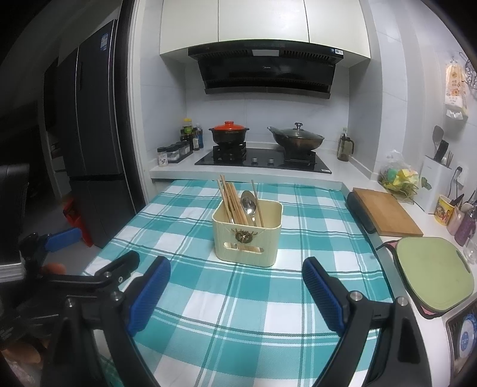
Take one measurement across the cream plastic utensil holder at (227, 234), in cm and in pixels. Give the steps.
Actual span: about 15.1 cm
Opposite edges: (212, 226), (279, 235)
Span in pixels = sqrt((279 - 212)^2 + (235 - 226)^2) = 68 px
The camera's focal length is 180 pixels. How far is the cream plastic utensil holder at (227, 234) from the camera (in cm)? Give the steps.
Depth = focal length * actual span / span in pixels = 180 * 15.1 / 68 = 40.0 cm
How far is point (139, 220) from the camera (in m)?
0.62
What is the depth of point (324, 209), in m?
0.67
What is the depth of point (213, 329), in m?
0.29
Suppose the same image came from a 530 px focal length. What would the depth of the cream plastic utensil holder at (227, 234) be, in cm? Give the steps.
Depth = focal length * actual span / span in pixels = 530 * 15.1 / 68 = 117.7 cm
